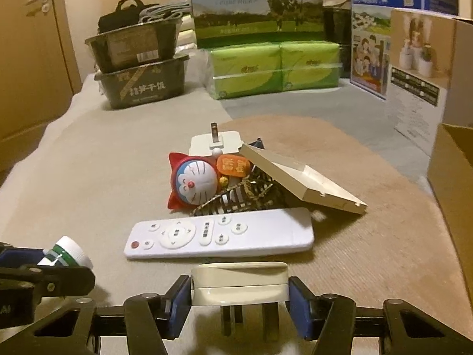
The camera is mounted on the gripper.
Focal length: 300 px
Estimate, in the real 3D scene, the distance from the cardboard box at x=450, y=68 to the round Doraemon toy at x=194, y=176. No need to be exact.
A string stretched from the cardboard box at x=450, y=68 to the round Doraemon toy at x=194, y=176 would measure 12 inches.

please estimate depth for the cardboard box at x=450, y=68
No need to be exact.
Seen from the camera, the cardboard box at x=450, y=68 lies at a depth of 9 inches.

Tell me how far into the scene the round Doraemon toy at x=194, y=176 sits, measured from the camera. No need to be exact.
The camera sees the round Doraemon toy at x=194, y=176 at a depth of 10 inches.

